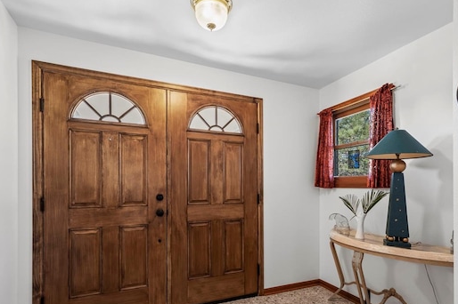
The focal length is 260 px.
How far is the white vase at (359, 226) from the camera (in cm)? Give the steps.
Endpoints: (360, 213), (359, 239)
Real size ≈ 23.6 cm
Size in pixels = √((360 − 359)² + (239 − 213)²) = 26 px
Distance = focal length × real size ÷ size in pixels = 260 × 23.6 ÷ 26 = 236.0 cm
